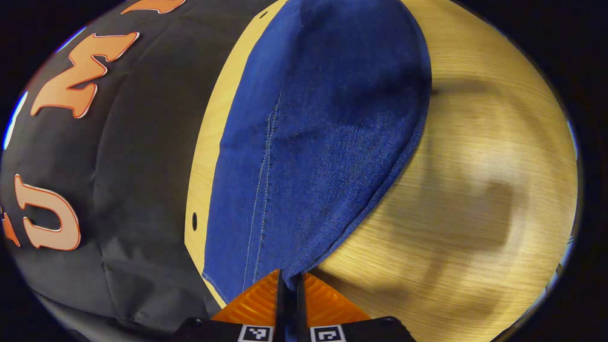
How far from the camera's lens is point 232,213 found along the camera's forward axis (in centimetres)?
24.6

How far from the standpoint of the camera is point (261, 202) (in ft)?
0.646

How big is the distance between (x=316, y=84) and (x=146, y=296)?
84.2 centimetres

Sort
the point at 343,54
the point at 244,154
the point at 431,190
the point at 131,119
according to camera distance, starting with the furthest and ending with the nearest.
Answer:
the point at 131,119 > the point at 244,154 > the point at 343,54 > the point at 431,190

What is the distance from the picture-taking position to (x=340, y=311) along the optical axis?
2.81 inches

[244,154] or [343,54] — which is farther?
[244,154]

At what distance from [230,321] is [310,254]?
0.084 meters

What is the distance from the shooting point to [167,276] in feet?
1.475

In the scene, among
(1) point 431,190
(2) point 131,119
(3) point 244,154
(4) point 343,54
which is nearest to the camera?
(1) point 431,190

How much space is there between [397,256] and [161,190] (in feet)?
1.953

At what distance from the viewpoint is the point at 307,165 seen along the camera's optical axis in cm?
15.6

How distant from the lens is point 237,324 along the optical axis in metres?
0.053

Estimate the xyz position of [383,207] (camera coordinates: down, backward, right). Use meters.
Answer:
(0.025, -0.115, 0.051)

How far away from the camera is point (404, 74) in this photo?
106mm

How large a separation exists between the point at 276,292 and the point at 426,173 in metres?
0.119

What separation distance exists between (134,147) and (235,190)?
16.49 inches

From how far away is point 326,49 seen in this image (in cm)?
15.5

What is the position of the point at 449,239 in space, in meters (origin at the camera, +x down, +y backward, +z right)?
(0.040, -0.081, 0.084)

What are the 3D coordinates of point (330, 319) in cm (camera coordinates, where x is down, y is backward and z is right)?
(7.8, -6.5, 1.5)

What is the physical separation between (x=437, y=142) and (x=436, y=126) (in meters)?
0.012

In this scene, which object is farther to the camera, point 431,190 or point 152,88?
point 152,88

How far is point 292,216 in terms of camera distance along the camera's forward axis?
0.523 feet
